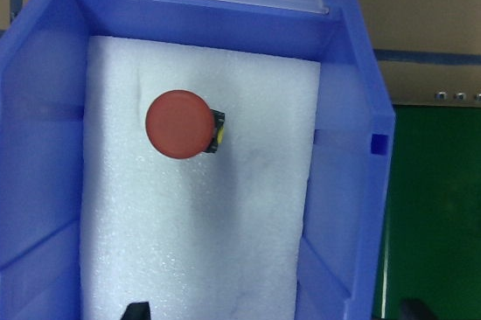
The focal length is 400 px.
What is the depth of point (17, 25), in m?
0.21
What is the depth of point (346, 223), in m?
0.23
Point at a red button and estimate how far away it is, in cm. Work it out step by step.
Location: (180, 121)
Edges: (164, 93), (195, 154)
Size in pixels = sqrt((195 - 164)^2 + (154 - 93)^2) = 68 px
True size: about 3.8 cm
Distance = focal length * true size / size in pixels = 400 * 3.8 / 68 = 22.4 cm
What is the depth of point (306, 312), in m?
0.28
